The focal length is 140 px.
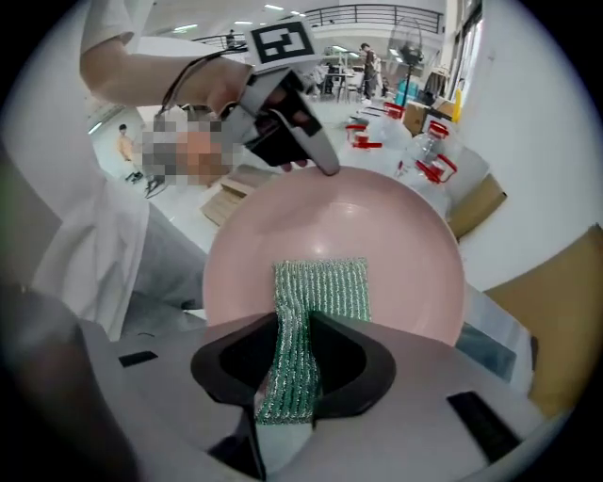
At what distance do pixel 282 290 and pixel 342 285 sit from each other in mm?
51

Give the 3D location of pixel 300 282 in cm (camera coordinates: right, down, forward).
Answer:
(0.0, 3.4, 11.6)

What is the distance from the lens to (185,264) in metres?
0.247

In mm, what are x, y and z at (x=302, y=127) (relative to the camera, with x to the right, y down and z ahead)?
(3, -105, 111)

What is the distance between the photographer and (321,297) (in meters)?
0.112

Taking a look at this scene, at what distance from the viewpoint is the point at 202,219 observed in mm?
1278

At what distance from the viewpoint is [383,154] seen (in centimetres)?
67.3

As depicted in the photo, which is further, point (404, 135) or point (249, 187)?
point (249, 187)

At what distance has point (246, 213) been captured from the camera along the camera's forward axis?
144 millimetres

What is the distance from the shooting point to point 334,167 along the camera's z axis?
0.148 m

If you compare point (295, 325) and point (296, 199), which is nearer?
point (295, 325)

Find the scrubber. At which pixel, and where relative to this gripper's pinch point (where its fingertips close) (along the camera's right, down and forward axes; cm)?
(321, 288), offset (2.5, -1.4, 0.8)

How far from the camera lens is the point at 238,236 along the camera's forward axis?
14.2 centimetres

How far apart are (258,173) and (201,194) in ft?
2.512

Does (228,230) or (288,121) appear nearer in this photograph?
(288,121)

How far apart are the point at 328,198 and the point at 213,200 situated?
157.6 cm

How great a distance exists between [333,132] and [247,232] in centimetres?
222.3

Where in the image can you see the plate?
(359, 221)

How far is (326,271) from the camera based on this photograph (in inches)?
4.65
